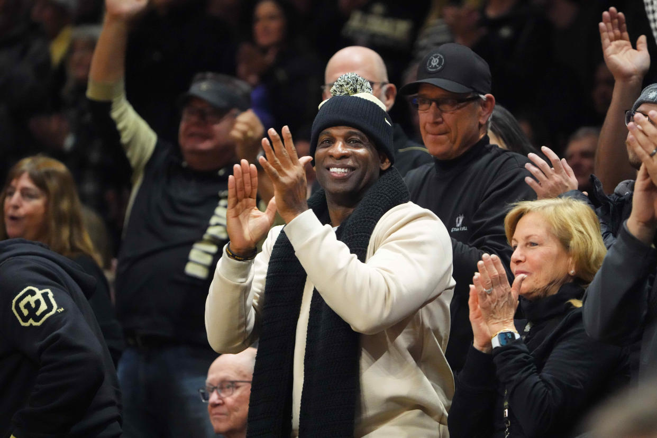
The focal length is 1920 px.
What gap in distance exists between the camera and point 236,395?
7875mm

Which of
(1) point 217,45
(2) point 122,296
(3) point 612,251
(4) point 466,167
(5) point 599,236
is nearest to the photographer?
(3) point 612,251

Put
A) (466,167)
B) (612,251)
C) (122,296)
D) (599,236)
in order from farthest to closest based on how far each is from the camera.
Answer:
(122,296), (466,167), (599,236), (612,251)

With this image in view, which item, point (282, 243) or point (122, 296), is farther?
point (122, 296)

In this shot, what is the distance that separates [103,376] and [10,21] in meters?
10.1

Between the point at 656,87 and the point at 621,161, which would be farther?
the point at 621,161

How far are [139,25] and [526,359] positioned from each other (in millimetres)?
9263

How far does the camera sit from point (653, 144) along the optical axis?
197 inches

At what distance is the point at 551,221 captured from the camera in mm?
6027

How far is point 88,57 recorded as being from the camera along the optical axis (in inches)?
585

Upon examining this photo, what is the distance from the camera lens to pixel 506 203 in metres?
7.17

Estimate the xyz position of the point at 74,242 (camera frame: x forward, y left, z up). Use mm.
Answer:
(8844, 1170, -106)

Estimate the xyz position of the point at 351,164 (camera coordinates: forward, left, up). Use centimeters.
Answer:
(595, -7, 17)

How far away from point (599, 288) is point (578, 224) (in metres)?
0.89

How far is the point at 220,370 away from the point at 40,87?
24.6ft

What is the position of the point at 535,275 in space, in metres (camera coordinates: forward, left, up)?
(5.92, -0.64, -0.17)

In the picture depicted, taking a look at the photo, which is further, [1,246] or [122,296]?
[122,296]

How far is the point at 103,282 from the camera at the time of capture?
844cm

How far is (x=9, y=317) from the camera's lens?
239 inches

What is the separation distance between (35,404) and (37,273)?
52cm

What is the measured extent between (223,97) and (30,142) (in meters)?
5.38

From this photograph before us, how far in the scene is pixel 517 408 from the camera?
18.0 ft

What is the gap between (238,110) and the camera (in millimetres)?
10281
